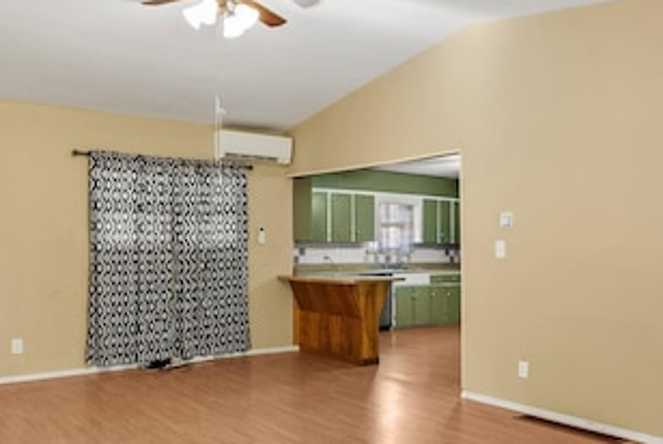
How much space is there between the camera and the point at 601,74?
4288mm

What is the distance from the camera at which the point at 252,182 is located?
7113 millimetres

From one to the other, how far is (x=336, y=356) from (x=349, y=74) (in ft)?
9.99

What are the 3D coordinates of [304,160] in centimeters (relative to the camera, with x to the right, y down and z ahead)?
(-31, -67, 705)

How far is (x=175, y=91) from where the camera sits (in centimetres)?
585

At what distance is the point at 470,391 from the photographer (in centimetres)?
502

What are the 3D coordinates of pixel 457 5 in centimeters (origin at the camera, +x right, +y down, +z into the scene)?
(88, -151, 450)

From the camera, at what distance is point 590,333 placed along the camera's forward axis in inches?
169

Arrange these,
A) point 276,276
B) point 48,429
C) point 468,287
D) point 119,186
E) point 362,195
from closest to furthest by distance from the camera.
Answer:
point 48,429, point 468,287, point 119,186, point 276,276, point 362,195

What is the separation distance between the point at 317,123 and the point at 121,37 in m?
2.58

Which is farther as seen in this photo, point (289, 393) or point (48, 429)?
point (289, 393)

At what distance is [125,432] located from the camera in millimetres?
4062

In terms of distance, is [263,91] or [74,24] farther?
[263,91]

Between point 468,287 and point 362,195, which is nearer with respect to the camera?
point 468,287

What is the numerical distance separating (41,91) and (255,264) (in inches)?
111

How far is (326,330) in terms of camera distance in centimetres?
707

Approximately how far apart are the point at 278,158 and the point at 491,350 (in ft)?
11.0

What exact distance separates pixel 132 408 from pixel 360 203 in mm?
4967

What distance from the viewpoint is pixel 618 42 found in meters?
4.20

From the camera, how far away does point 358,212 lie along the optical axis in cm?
887

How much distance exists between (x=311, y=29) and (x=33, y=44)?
2086 millimetres

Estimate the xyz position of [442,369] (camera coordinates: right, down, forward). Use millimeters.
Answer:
(1111, 1504, 6261)

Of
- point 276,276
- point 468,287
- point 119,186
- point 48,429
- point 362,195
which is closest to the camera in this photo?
point 48,429
